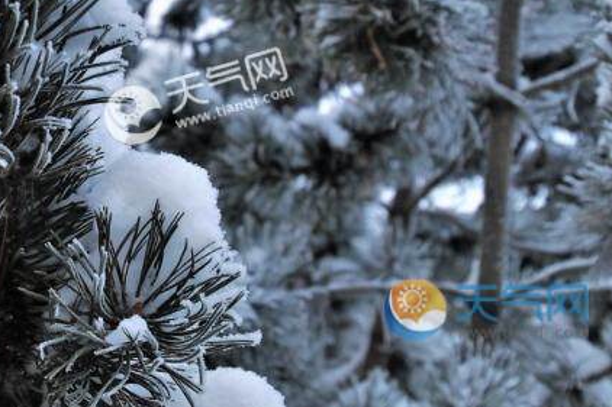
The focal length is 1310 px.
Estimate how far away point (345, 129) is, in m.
2.393
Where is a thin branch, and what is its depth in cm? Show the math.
Location: (560, 77)
Edges: (521, 93), (598, 61)
Size in the image = √((598 − 521)² + (93 − 61)²) = 83 px
True size ≈ 13.6 cm
Distance from the camera = focal length × true size ÷ size in the image = 1310 × 13.6 ÷ 83 = 214.7 cm
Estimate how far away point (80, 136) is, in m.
1.187
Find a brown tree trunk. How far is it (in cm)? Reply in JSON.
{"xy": [508, 70], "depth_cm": 218.4}
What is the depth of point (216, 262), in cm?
116.9
